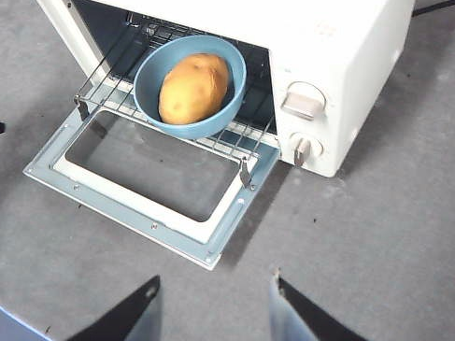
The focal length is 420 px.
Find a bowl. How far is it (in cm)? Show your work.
Pixel: (155, 71)
Edge pixels: (189, 35), (189, 139)
Span in the image = 139 − 35 = 104 px
Physical span ≈ 10.5 cm
Distance from the camera = focal length × physical span / span in the image = 420 × 10.5 / 104 = 42.4 cm
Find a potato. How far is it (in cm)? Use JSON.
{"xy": [192, 87], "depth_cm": 39.9}
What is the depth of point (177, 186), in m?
0.55
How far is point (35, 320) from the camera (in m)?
0.49
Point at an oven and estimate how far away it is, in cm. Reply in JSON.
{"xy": [321, 21], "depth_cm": 34.2}
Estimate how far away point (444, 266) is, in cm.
43.8
